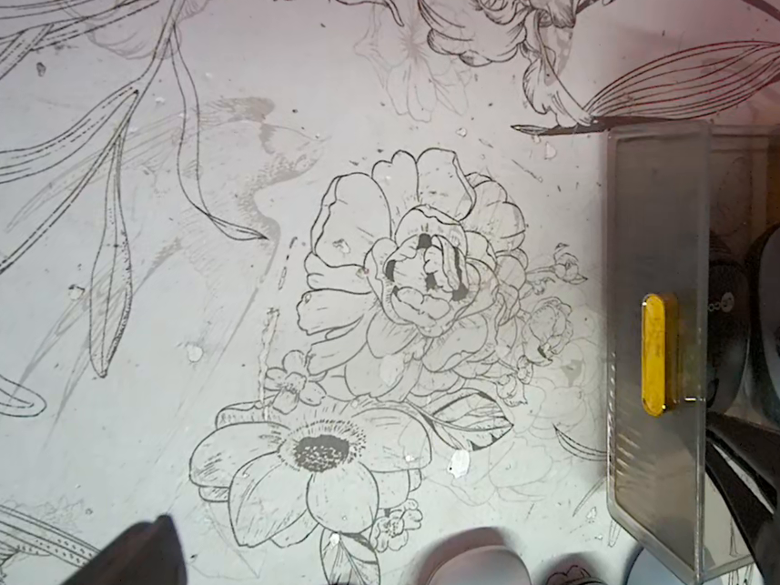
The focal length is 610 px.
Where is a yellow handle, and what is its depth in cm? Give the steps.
Position in the image: (654, 368)
Opposite edges: (656, 416), (659, 296)
Span in the image = sqrt((659 - 656)^2 + (416 - 296)^2) = 120 px
Physical span: about 5.3 cm
Distance from the camera = focal length * physical span / span in the image = 610 * 5.3 / 120 = 26.9 cm
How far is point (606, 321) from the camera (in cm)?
32.0
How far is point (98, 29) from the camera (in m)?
0.211
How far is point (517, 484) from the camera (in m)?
0.302
